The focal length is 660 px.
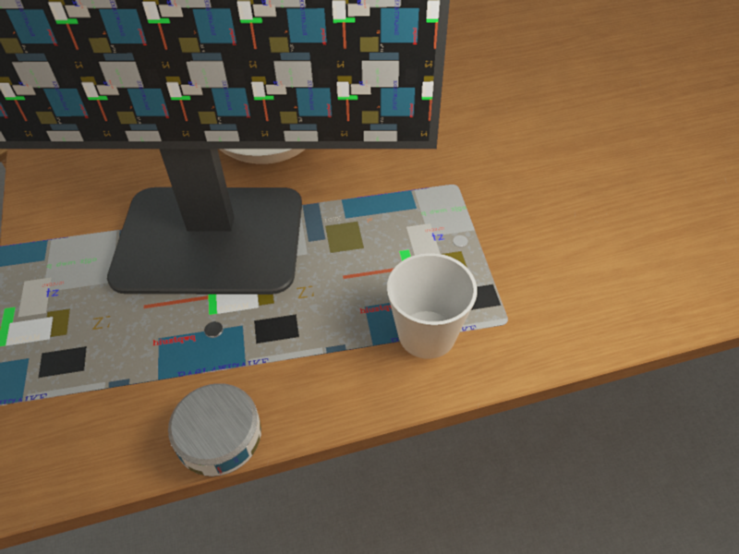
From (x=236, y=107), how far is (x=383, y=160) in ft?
0.968

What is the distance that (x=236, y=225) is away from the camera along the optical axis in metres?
0.823

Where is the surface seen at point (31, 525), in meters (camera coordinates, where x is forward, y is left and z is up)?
(0.610, 0.310, -0.229)

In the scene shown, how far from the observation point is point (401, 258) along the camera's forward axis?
0.800 metres

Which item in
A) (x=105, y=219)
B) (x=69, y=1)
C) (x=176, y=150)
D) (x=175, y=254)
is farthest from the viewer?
(x=105, y=219)

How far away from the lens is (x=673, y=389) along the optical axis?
1712 mm

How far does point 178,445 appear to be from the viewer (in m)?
0.619

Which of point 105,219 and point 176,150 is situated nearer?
point 176,150

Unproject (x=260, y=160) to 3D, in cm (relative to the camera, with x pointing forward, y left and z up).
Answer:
(85.7, 14.0, 15.1)

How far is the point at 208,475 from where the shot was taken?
2.077ft

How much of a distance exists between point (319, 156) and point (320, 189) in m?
0.065

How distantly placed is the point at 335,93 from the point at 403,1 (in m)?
0.113

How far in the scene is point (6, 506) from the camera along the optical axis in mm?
621

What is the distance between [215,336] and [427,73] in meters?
0.358

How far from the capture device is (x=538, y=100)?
3.241 ft

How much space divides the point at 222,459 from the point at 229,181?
408 mm

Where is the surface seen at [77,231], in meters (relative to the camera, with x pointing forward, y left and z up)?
(0.836, 0.368, 0.058)

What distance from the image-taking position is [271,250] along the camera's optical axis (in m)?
0.797

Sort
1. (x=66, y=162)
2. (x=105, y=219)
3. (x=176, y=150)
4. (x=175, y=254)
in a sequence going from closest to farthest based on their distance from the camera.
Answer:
1. (x=176, y=150)
2. (x=175, y=254)
3. (x=105, y=219)
4. (x=66, y=162)

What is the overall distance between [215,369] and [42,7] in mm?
377

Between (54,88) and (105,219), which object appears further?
(105,219)

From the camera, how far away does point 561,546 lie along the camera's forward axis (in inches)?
58.07

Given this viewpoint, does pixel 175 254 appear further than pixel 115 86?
Yes
